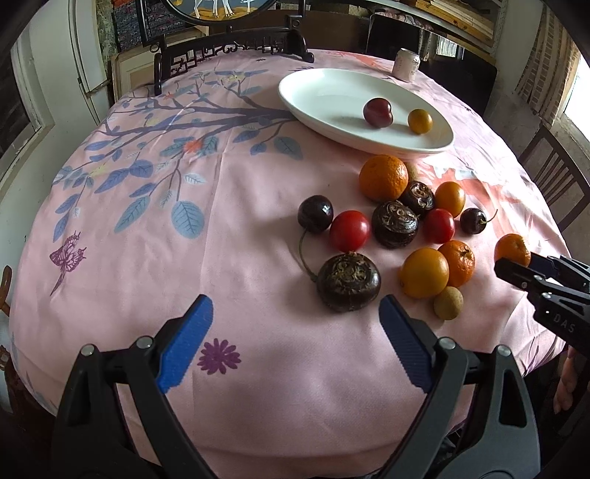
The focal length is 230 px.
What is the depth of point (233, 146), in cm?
22.9
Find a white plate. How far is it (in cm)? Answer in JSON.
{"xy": [326, 98], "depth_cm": 29.7}
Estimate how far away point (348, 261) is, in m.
0.14
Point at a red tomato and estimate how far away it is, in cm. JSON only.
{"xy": [351, 227], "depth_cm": 15.2}
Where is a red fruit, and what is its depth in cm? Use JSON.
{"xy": [439, 223], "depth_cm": 16.0}
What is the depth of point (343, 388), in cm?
11.0
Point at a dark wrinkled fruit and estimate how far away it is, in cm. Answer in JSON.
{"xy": [349, 280], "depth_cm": 13.3}
